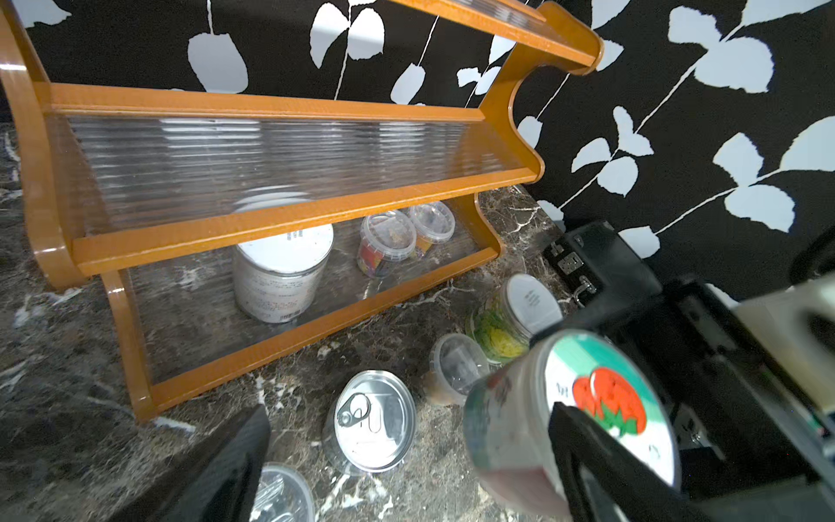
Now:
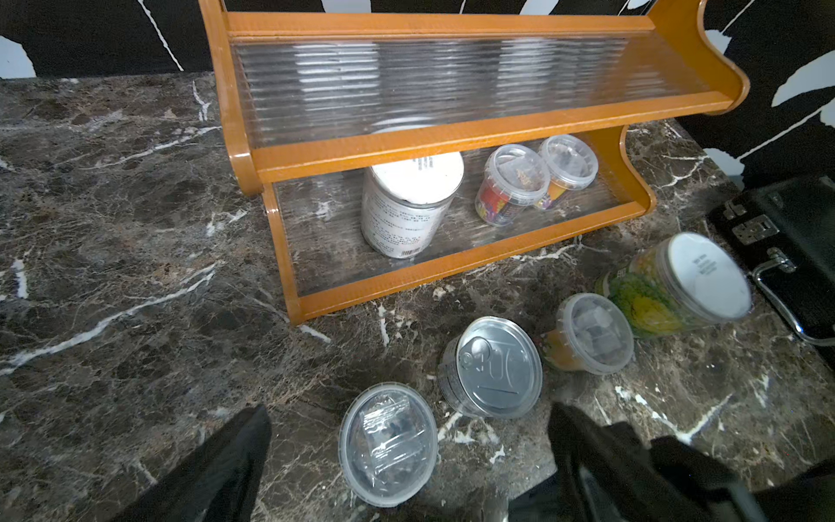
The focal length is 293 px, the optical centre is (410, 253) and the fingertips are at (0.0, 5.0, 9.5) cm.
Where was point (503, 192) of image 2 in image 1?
[377, 251]
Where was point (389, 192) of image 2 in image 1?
[255, 264]
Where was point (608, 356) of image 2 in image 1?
[471, 386]
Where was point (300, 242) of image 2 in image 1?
[157, 318]
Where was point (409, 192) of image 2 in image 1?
[276, 263]
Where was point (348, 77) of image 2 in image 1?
[206, 154]
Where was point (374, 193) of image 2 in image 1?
[242, 264]
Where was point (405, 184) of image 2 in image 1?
[273, 256]
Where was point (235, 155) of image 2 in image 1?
[43, 250]
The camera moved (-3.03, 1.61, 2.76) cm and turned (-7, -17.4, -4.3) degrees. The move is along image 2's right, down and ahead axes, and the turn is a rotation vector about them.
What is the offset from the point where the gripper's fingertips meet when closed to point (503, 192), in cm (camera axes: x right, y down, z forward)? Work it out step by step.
In image 1: (377, 251)
Lens distortion: small
With the camera's turn undone = (377, 251) rotated by (7, 17.4, 4.3) degrees = (469, 215)
Shift in x = 469 - 503 = -34 px
Pixels from centre = 469 - 410 = 59 px
Depth = (focal length * move right - pixels from centre * move ahead) / shift = (293 * (-3.03) - 59 * 2.76) / (-34) = (-887.79 - 162.84) / (-34) = -1050.63 / (-34) = 30.9 cm
Right of the camera ~ 9.9 cm
Down from the camera ~ -6.0 cm
From the fingertips = (right, down, depth) - fingertips = (9.9, -6.0, 30.9) - (0.0, 5.0, 9.5) = (9.9, -11.0, 21.4) cm
Between the fingers? no
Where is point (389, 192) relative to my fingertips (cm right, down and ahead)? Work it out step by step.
In image 1: (255, 264)
Lens distortion: small
With the camera's turn undone = (255, 264) rotated by (7, 17.4, 4.3) degrees = (356, 221)
Shift in x = 356 - 389 = -33 px
Pixels from centre = 356 - 410 = -54 px
Depth = (focal length * move right - pixels from centre * move ahead) / shift = (293 * (-3.03) - (-54) * 2.76) / (-33) = (-887.79 - (-149.04)) / (-33) = -738.75 / (-33) = 22.4 cm
Right of the camera ~ -1.6 cm
Down from the camera ~ -4.4 cm
From the fingertips = (right, down, depth) - fingertips = (-1.6, -4.4, 22.4) - (0.0, 5.0, 9.5) = (-1.6, -9.4, 12.9) cm
Between the fingers? no
